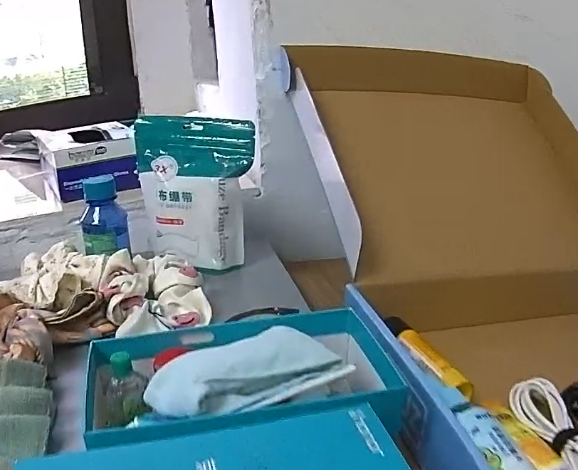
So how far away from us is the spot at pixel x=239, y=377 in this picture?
From the lens, the spot at pixel x=239, y=377 is about 251 millimeters away.

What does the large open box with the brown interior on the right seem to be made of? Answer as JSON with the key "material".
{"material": "cardboard"}

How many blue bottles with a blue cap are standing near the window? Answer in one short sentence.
There is one blue bottle near the window.

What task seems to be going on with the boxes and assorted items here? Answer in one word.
Organizing

